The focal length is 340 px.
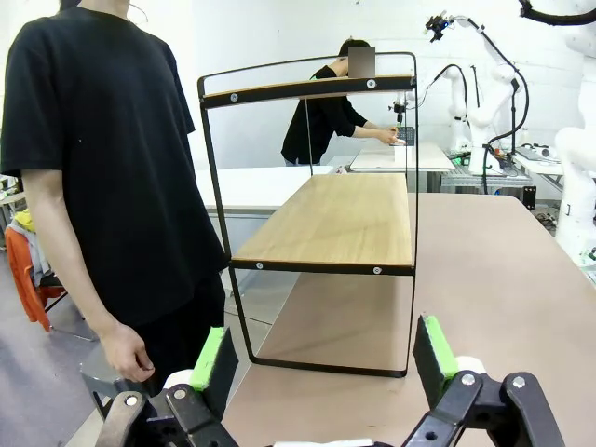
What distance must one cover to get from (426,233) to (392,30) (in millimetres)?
2851

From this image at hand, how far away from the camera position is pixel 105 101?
420mm

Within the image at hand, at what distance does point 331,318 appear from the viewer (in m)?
0.512

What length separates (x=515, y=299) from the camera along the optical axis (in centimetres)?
48.7

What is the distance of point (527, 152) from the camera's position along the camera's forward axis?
81.46 inches

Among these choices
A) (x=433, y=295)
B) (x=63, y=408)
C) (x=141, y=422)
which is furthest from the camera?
(x=63, y=408)

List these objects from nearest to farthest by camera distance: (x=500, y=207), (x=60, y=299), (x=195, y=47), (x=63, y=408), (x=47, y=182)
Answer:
1. (x=47, y=182)
2. (x=500, y=207)
3. (x=63, y=408)
4. (x=195, y=47)
5. (x=60, y=299)

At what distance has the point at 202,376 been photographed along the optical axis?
104 millimetres

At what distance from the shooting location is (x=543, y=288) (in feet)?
1.636

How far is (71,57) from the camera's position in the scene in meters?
0.359

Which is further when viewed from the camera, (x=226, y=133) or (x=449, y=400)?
(x=226, y=133)

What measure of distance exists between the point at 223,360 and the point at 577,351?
490 mm

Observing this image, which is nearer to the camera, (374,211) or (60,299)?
(374,211)

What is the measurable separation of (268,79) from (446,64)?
66.92 inches

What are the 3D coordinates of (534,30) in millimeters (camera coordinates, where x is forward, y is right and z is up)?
(2330, 2299, 2113)

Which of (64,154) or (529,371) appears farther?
(64,154)

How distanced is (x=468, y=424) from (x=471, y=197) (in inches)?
40.33

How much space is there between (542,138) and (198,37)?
3.246 metres

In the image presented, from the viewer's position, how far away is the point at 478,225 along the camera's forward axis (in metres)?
0.775

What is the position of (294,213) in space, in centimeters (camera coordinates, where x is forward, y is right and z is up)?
(48.2, -1.5, 3.9)

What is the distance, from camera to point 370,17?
2717mm

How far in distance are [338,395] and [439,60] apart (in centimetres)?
328.2

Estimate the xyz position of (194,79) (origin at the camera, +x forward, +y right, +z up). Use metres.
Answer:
(1.702, -0.633, 0.919)
